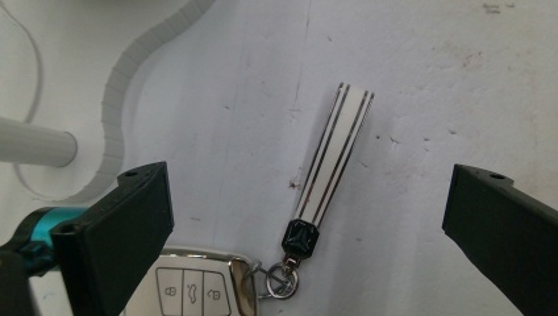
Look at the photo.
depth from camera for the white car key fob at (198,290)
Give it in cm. 14
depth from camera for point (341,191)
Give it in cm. 15
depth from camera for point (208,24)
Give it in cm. 17
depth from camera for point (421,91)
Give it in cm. 15
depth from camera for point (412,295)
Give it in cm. 14
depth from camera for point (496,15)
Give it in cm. 15
